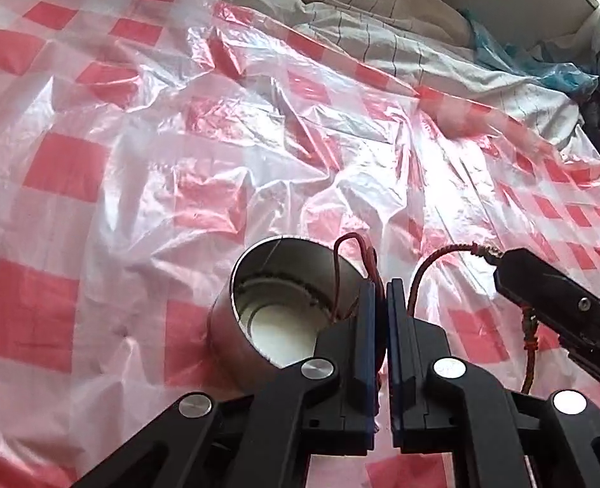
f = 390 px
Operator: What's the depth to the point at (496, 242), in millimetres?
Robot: About 403 millimetres.
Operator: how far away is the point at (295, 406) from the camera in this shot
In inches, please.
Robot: Looks like 2.8 inches.
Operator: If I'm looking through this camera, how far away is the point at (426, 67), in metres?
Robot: Maybe 0.625 metres.
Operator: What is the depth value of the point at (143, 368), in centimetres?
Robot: The point at (143, 368) sits about 20.3 centimetres away.
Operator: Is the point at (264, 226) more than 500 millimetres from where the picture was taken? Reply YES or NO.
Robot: NO
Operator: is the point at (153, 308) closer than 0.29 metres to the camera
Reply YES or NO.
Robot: YES
